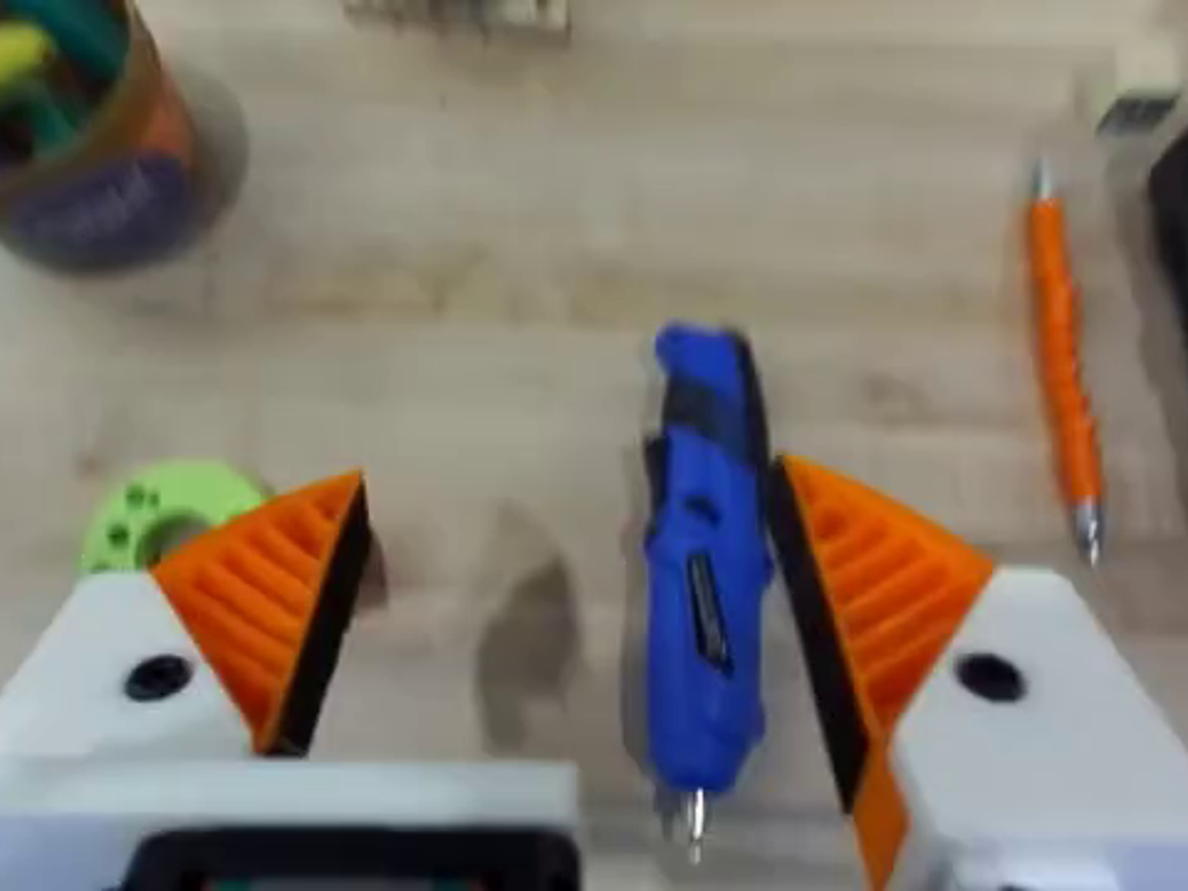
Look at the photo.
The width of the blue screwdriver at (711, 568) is 47 mm.
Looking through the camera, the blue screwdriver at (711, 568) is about 367 mm away.
